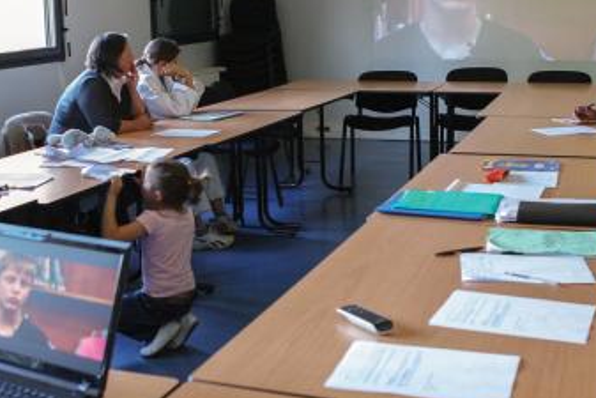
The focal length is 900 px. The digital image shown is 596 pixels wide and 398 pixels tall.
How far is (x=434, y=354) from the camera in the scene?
1692 millimetres

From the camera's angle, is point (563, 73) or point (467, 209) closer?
point (467, 209)

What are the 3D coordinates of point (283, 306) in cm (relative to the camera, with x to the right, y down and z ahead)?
(-3, 23, 197)

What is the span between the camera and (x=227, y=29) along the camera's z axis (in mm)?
9085

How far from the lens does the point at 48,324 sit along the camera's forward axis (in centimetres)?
149

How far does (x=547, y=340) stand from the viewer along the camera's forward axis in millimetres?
1760

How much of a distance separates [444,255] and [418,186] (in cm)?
91

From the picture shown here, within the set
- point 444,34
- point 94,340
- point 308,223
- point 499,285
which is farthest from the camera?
point 444,34

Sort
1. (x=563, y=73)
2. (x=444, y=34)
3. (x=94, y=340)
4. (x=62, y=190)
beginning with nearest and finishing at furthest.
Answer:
(x=94, y=340) < (x=62, y=190) < (x=563, y=73) < (x=444, y=34)

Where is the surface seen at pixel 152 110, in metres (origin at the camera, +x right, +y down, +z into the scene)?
(-0.87, -0.53, 5.33)

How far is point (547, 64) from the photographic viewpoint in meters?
8.43

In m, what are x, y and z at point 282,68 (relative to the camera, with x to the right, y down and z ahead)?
(-0.16, -1.33, 9.05)

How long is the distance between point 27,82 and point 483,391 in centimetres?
526

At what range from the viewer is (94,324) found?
1.45 metres

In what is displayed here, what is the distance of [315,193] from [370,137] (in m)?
2.68

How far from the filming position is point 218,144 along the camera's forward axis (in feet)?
15.2

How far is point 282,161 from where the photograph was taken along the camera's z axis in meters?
7.69

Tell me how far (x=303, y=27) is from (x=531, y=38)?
2.26m

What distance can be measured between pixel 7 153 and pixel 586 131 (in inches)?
119

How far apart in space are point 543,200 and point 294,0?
6574 millimetres

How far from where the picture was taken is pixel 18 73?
6.08 m

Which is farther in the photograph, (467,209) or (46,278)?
(467,209)
